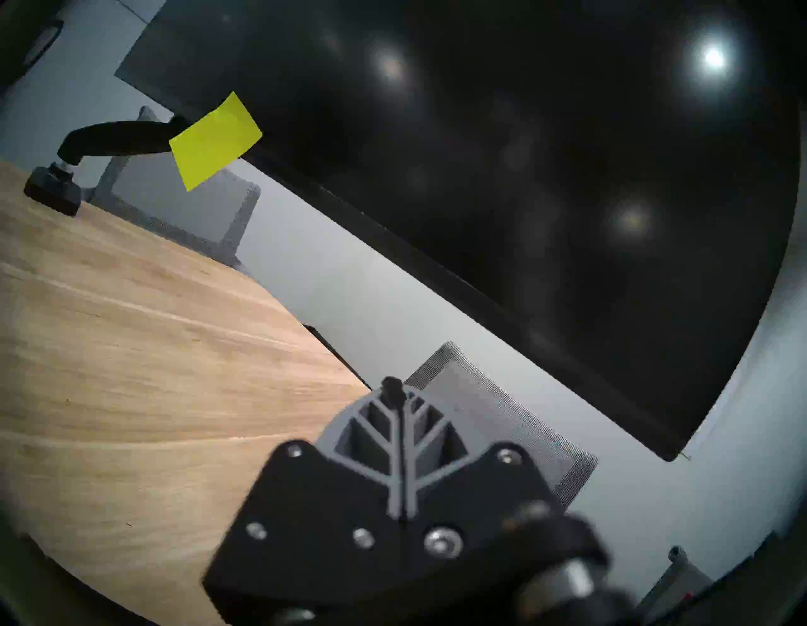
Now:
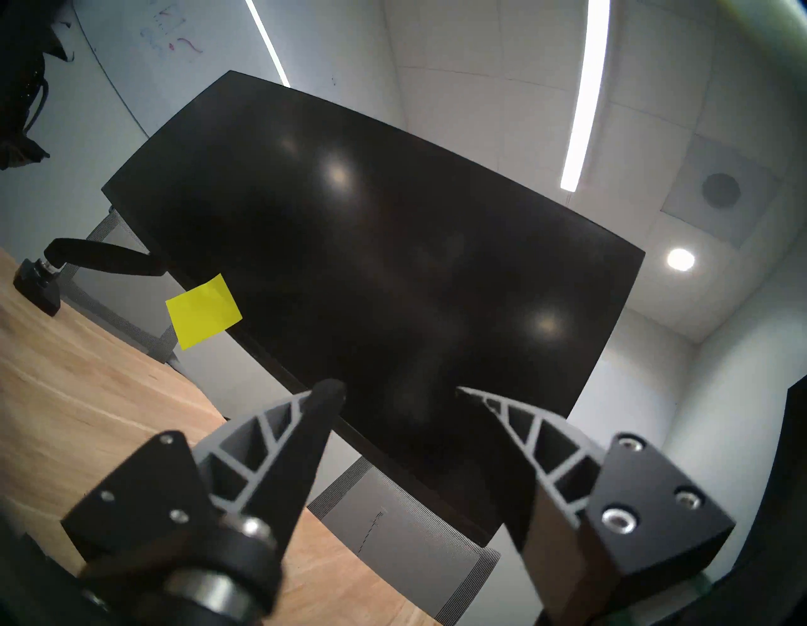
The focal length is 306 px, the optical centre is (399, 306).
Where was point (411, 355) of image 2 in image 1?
[542, 133]
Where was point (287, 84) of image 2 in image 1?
out of view
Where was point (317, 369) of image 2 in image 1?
[376, 180]
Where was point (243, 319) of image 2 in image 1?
[265, 137]
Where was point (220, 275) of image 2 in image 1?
[233, 94]
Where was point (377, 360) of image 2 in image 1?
[479, 149]
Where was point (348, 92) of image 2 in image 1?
out of view
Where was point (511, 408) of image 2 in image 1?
on the gripper
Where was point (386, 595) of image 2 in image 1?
hidden
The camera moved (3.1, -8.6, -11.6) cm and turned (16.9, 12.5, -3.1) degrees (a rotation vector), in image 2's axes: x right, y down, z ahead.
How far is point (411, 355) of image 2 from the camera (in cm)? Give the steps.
In image 1: (542, 133)
Lens distortion: too large to triangulate
Depth ~ 29.9 cm
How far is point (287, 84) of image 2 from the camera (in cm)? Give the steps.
In image 1: out of view, so can't triangulate
Depth ~ 175.1 cm
